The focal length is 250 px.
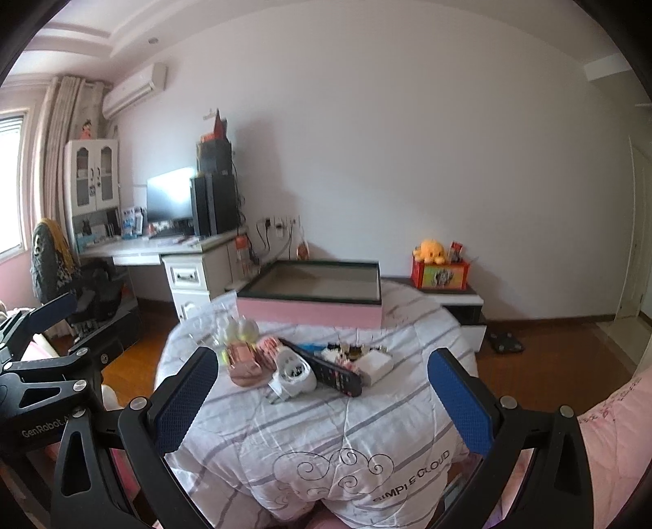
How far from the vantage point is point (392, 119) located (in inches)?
49.90

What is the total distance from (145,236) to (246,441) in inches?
80.64

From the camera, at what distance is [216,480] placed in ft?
0.685

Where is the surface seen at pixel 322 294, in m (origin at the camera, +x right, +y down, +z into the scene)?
(0.004, 0.037, 0.584)

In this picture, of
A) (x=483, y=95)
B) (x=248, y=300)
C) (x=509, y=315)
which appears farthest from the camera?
(x=509, y=315)

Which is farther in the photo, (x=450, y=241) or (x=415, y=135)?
(x=450, y=241)

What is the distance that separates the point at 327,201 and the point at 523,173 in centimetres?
140.6

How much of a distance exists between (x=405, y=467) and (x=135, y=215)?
2455 mm

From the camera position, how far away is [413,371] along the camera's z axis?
323 millimetres

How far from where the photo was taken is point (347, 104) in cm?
127.9

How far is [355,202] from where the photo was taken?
148.4 cm

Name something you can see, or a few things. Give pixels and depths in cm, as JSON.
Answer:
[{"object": "white plug", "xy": [291, 377], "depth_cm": 30.1}, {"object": "black remote", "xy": [326, 368], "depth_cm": 29.9}, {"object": "monitor", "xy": [169, 195], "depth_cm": 149.3}, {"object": "striped white quilt", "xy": [326, 440], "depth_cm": 22.7}, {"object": "open pink box", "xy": [310, 313], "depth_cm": 45.4}, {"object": "white adapter", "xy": [375, 366], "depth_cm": 31.5}]

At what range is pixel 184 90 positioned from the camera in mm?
1362

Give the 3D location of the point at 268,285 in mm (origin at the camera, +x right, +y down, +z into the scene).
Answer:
(-130, 16, 617)

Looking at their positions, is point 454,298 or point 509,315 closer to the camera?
point 454,298

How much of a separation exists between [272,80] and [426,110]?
3.371 ft

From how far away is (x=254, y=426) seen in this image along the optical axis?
244mm

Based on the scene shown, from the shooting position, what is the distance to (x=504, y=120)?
3.593 ft
